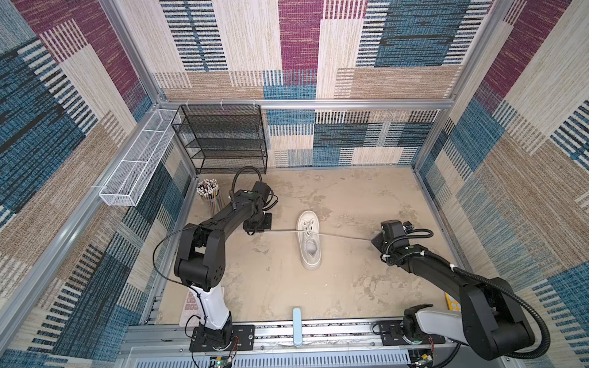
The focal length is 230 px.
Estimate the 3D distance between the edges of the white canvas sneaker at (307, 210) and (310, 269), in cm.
24.5
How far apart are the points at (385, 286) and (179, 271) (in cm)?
69.8
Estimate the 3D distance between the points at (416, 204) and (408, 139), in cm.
31.9
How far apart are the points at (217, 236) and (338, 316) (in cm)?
54.2
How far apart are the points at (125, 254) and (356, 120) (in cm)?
103.1
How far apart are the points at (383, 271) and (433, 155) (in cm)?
63.1
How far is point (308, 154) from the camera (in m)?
1.208
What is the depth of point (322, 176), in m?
1.192
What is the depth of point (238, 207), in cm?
62.7
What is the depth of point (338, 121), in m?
1.060
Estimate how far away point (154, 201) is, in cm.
92.4
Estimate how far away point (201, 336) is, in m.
0.685
